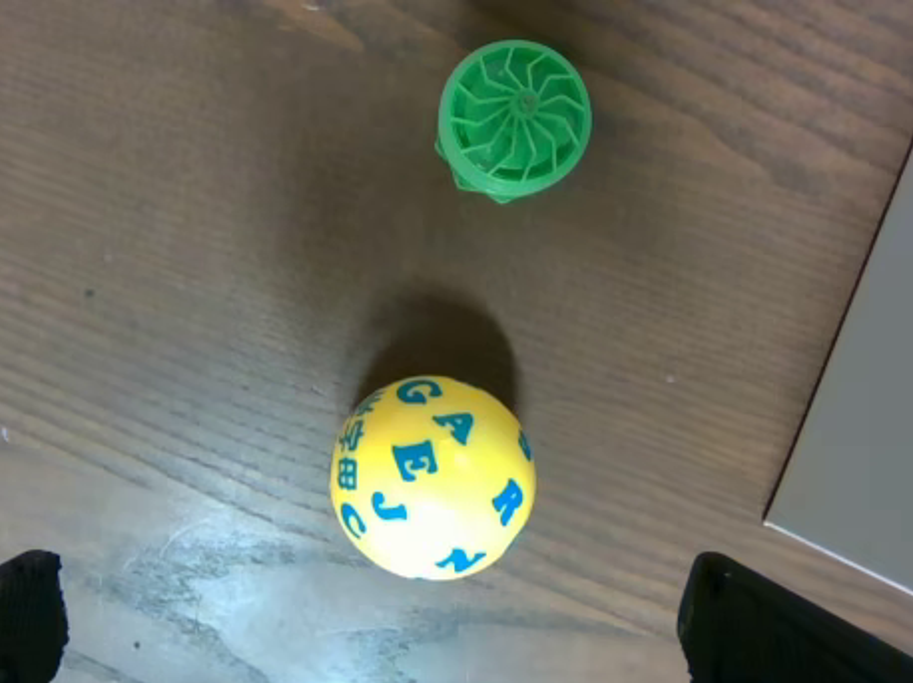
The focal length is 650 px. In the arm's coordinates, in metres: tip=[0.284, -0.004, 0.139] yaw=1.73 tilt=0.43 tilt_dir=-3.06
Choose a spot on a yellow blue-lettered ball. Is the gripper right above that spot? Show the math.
Yellow blue-lettered ball: at (431, 455)
Where the gripper would land: (347, 463)
Error right in the image ≈ 0.024 m
Error up in the image ≈ 0.004 m
Image right, in the arm's axes = (cos(yaw), sin(yaw)) = (cos(1.73), sin(1.73)) = (-0.159, 0.987)
Image up, in the arm's axes = (-sin(yaw), cos(yaw)) = (-0.987, -0.159)
Move = error right × image right + error up × image up = 0.024 × (-0.159, 0.987) + 0.004 × (-0.987, -0.159) = (-0.008, 0.023) m
Target = tip + move = (0.284, -0.004) + (-0.008, 0.023) = (0.276, 0.019) m
Distance to move = √((-0.008)² + 0.023²) = 0.024 m
Lined up (within 0.02 m)? 0.024 ≥ 0.02, so no
